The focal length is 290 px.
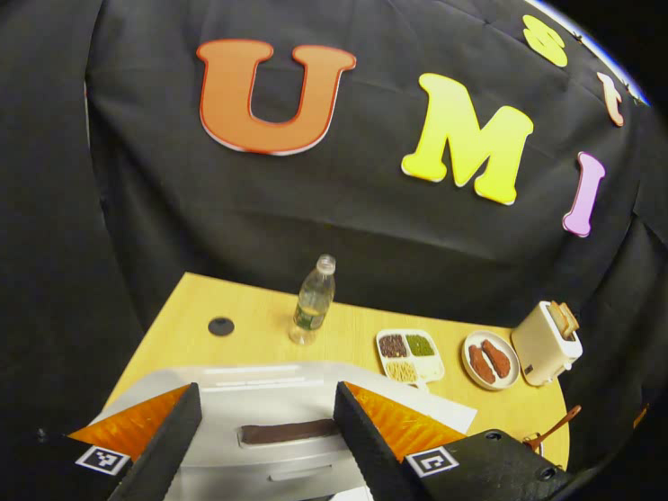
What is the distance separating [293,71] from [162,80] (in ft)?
0.96

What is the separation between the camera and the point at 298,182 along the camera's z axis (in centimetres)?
62.5

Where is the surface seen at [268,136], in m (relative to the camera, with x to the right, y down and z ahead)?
(-0.132, -0.287, 0.574)

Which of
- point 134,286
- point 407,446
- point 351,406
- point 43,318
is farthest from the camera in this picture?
point 134,286

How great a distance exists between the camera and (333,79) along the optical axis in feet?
1.70

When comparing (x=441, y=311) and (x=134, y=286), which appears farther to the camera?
(x=441, y=311)

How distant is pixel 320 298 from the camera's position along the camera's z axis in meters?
0.51

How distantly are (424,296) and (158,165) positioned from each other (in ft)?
2.71

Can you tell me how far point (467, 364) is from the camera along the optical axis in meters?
0.59

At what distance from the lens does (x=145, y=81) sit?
0.43 meters

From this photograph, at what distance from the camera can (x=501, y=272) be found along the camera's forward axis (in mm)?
794

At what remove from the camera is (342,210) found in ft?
2.20

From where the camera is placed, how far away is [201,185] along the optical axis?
0.60 metres

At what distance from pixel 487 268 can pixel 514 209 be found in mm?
218

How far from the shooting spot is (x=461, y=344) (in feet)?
2.22

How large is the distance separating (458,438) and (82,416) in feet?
3.67

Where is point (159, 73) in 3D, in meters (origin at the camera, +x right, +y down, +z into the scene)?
(-0.353, -0.467, 0.435)

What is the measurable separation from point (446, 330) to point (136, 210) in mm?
894

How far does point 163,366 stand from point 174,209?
41.8 cm

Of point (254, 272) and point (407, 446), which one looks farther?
point (254, 272)

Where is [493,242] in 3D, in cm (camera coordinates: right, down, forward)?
(45.7, -3.3, 72.9)

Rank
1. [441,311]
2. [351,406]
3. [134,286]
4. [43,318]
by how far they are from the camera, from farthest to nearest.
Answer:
[441,311] → [134,286] → [43,318] → [351,406]

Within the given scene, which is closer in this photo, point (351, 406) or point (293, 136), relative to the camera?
point (351, 406)
